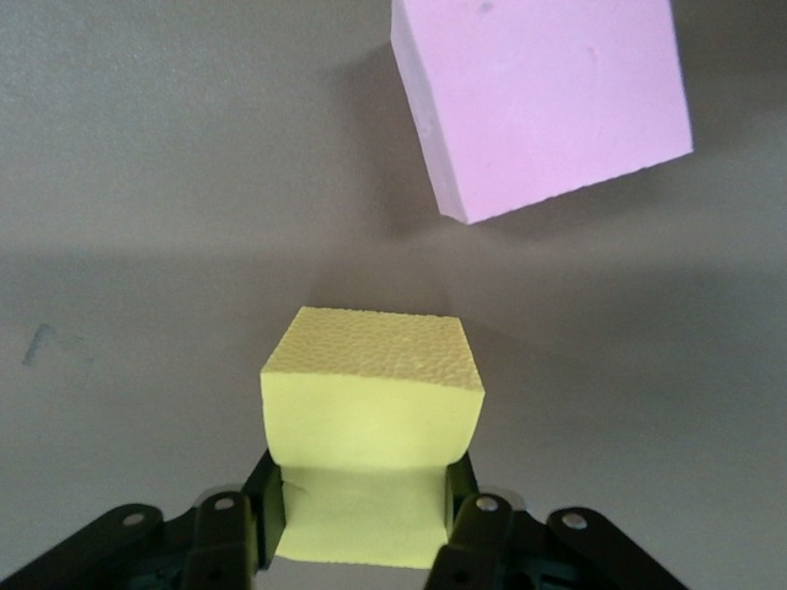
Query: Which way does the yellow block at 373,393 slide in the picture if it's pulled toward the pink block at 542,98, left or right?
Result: Right.
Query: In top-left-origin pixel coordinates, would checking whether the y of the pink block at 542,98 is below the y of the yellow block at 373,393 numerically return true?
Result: Yes.
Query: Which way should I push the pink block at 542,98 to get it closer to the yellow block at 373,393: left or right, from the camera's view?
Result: Left.
